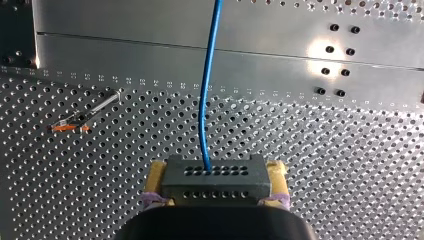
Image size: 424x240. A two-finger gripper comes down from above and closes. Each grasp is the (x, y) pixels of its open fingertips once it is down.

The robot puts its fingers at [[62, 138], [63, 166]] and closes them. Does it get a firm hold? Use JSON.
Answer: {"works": false, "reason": "misses"}

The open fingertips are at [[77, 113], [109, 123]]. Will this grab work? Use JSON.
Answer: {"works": false, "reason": "finger_hits_object"}

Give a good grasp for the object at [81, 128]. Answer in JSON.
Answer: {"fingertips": [[77, 106], [81, 131]]}

